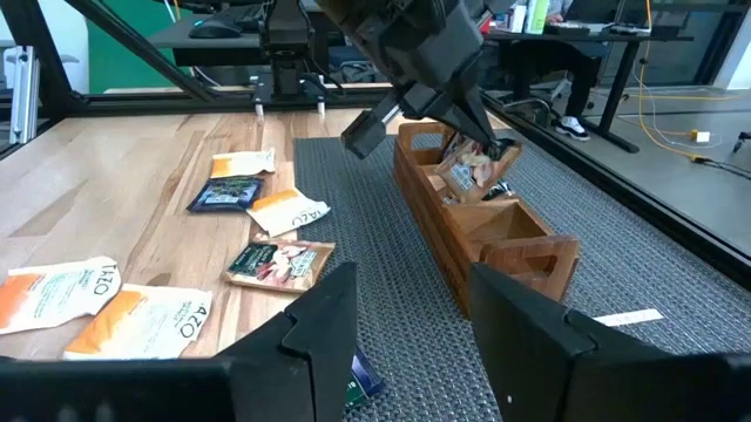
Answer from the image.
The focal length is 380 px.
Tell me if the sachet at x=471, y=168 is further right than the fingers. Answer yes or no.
Yes.
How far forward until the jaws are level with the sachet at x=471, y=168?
23.8 centimeters ahead.
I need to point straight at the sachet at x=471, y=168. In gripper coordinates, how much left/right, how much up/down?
It's 7.0 centimeters right and 2.7 centimeters down in the gripper's frame.
